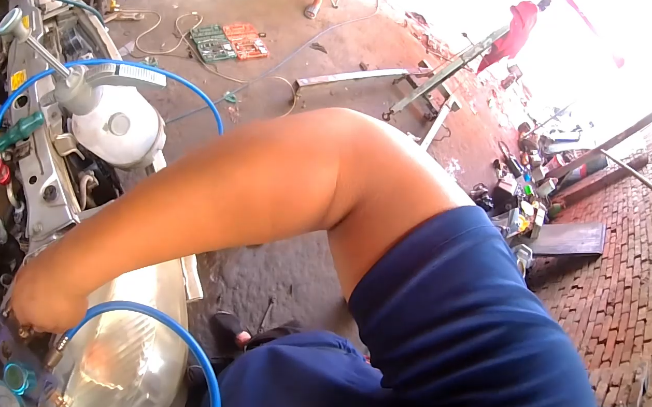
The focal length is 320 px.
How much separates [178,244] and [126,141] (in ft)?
1.462

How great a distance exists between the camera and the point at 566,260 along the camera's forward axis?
233.5 centimetres

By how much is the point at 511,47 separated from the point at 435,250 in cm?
254.0

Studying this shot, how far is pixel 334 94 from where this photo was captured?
226.9 cm

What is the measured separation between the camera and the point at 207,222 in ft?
0.650

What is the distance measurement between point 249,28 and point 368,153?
2545 mm

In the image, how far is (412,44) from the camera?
309.7 centimetres

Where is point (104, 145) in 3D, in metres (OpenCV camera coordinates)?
(-0.400, -0.111, 0.472)

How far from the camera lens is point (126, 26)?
1824mm

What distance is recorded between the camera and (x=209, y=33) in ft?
6.654

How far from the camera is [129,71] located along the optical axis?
397 millimetres

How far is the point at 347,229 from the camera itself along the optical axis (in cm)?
20.8

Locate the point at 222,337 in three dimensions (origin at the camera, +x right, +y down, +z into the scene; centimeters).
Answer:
(-47.4, 62.1, 132.7)

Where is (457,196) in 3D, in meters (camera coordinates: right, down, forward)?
(0.090, -0.005, 0.206)

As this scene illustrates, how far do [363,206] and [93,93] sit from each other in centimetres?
47.7

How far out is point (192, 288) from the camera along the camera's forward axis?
0.570 metres

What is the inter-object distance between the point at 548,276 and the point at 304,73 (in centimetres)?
277.8
